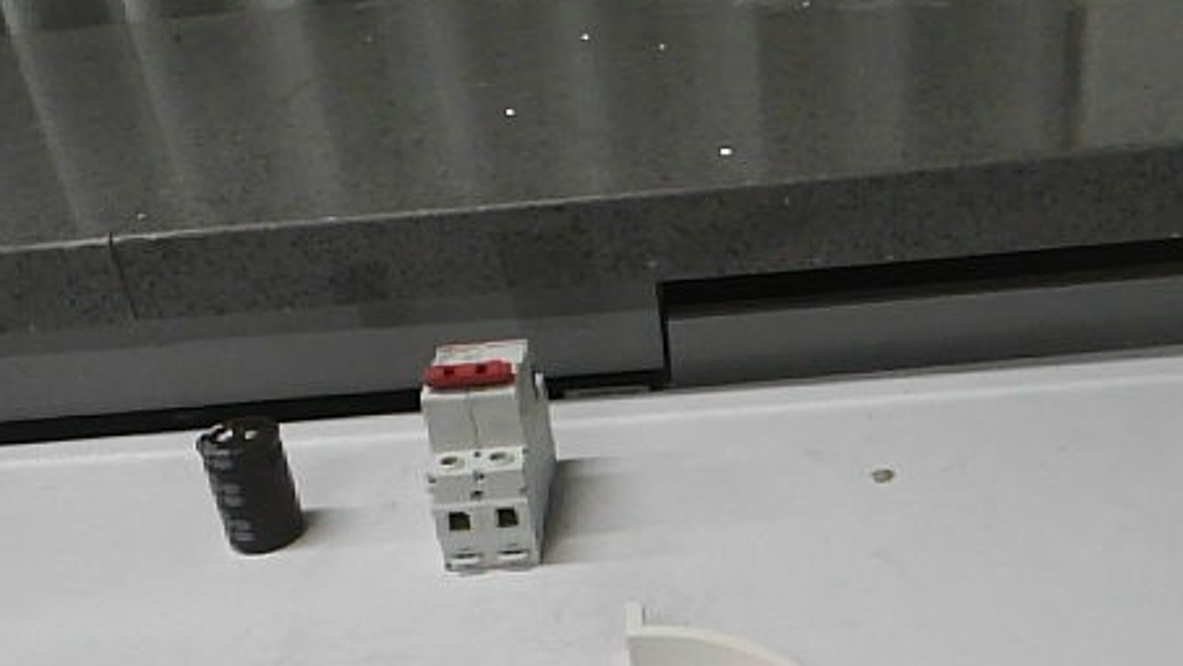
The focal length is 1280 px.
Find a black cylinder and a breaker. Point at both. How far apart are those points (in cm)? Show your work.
Black cylinder: at (244, 458), depth ≈ 48.4 cm
Breaker: at (481, 390), depth ≈ 45.6 cm
Gap across the image ≈ 9.6 cm
Depth gap = 48.4 - 45.6 = 2.8 cm
Distance = √(gap across the image² + depth gap²) = √(9.6² + 2.8²) = 10.0 cm
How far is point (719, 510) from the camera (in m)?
0.49
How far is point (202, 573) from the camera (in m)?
0.49
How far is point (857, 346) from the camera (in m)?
0.58
